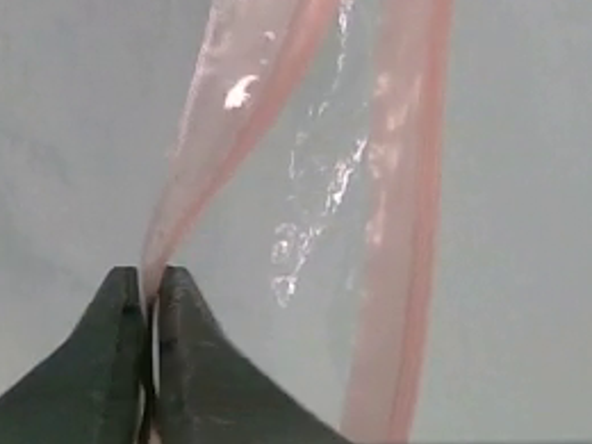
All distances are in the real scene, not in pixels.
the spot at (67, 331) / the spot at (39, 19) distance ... 10.2 cm.
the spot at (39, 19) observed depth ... 26.5 cm.
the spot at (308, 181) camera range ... 29.4 cm.
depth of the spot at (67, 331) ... 28.9 cm.
